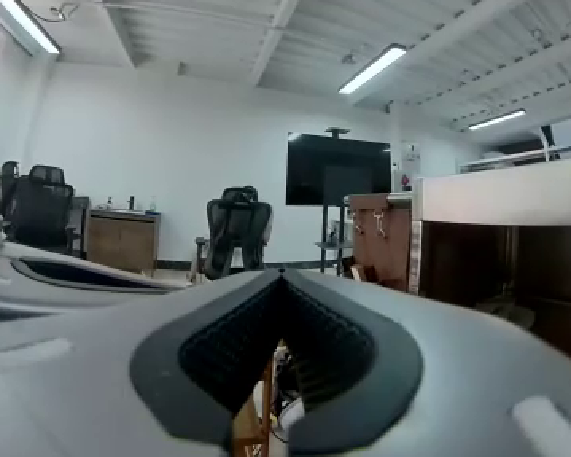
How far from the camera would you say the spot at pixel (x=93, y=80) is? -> 233.7 cm.
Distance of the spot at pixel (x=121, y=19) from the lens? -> Its depth is about 162.9 cm.
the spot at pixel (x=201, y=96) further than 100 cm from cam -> Yes
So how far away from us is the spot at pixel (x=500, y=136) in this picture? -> 377.5 cm.
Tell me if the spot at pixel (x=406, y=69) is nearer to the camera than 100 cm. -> No
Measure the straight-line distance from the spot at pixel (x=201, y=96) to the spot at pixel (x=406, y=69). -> They're about 297.9 cm apart.
